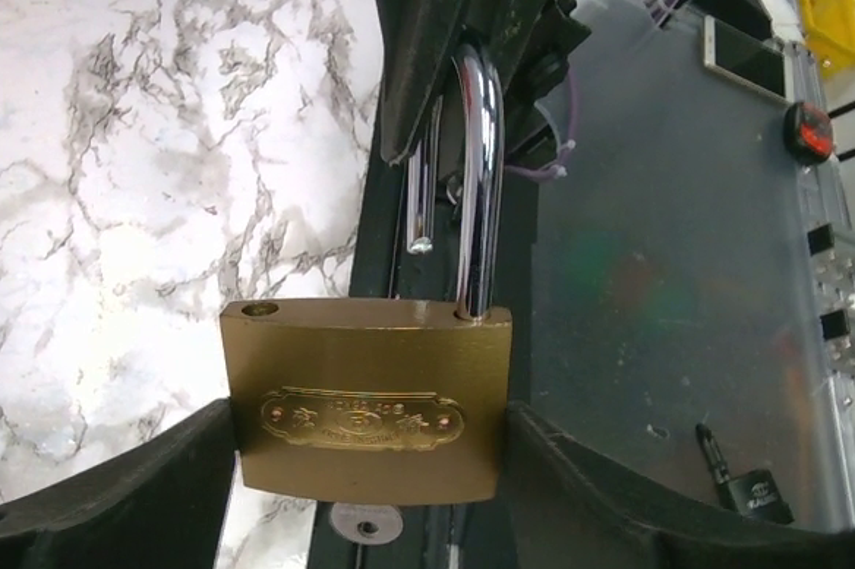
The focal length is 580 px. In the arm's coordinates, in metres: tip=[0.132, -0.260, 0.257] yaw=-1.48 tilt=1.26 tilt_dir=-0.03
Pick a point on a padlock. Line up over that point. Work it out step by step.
Padlock: pixel (368, 401)
Going straight down, the gripper lands at: (368, 415)
Offset right in the image ~ -0.006 m
Offset up in the image ~ -0.001 m
Image right, in the arm's axes = (cos(yaw), sin(yaw)) = (cos(-1.48), sin(-1.48)) = (0.091, -0.996)
Image up, in the arm's axes = (-sin(yaw), cos(yaw)) = (0.996, 0.091)
Move = offset right * image right + offset up * image up = -0.006 * (0.091, -0.996) + (-0.001) * (0.996, 0.091) = (-0.002, 0.006) m
New position = tip + move = (0.132, -0.260) + (-0.002, 0.006) = (0.130, -0.254) m
Distance to move = sqrt((-0.002)**2 + 0.006**2) = 0.006 m
Already lined up (within 0.02 m)? 0.006 < 0.02, so yes
